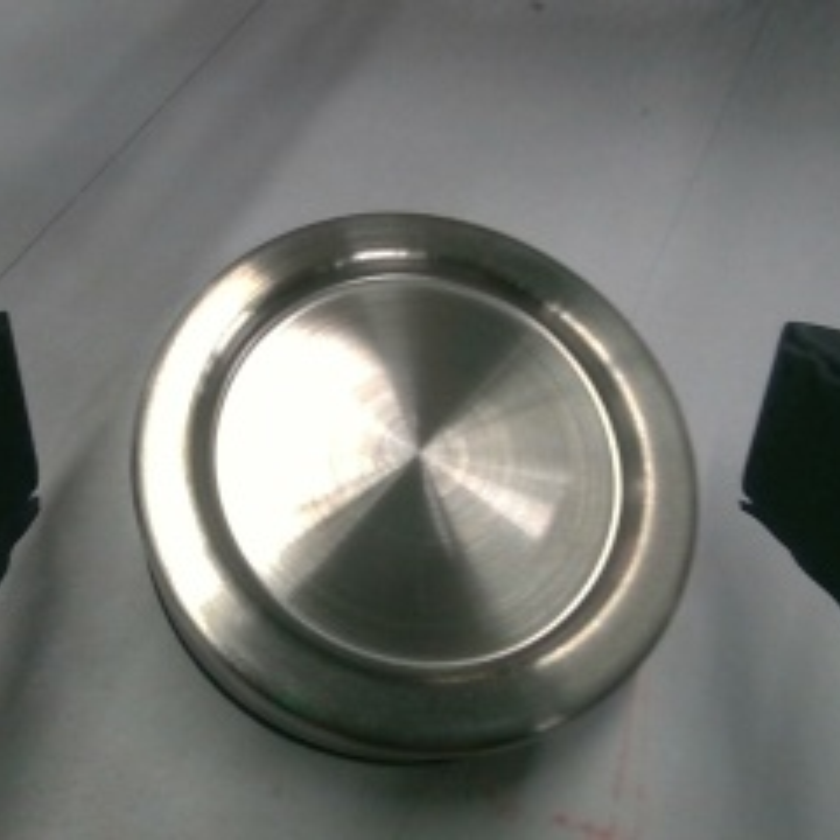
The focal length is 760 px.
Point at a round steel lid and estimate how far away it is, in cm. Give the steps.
Location: (418, 467)
Edge pixels: (352, 219), (477, 751)
Size in pixels = sqrt((477 - 352)**2 + (751 - 219)**2) = 546 px
Physical size ~ 7.1 cm
Distance = focal length * physical size / size in pixels = 760 * 7.1 / 546 = 9.9 cm
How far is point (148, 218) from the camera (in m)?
0.128
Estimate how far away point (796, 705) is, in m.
0.107
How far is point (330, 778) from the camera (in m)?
0.096
